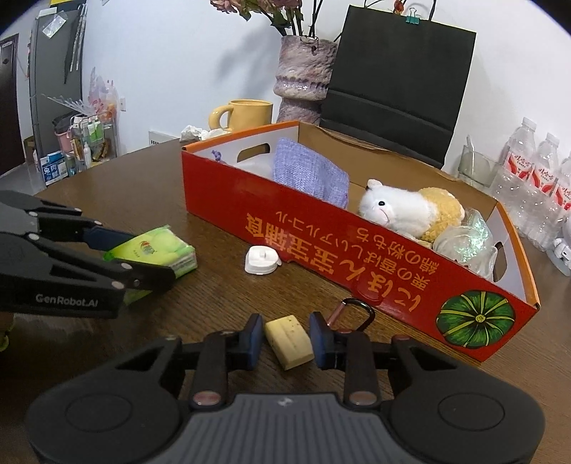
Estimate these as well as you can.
> Between the point at (352, 169) and the point at (317, 327), what's closest to the camera?
the point at (317, 327)
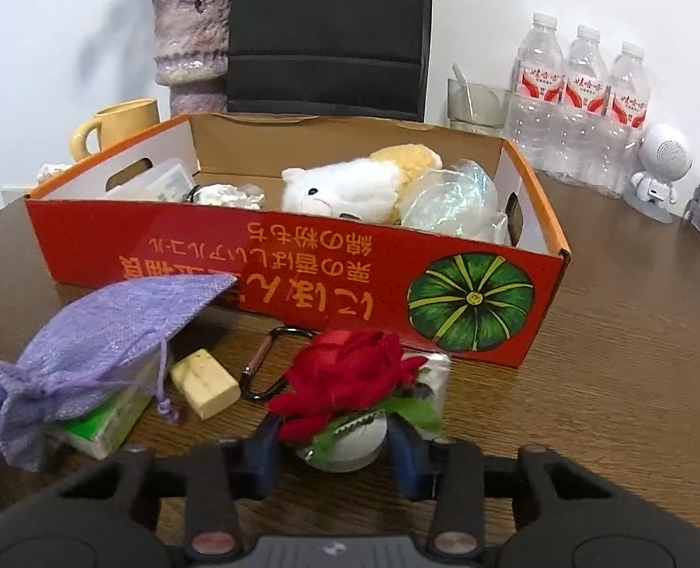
> Between the point at (364, 177) and the point at (583, 82), what's closest to the camera?
the point at (364, 177)
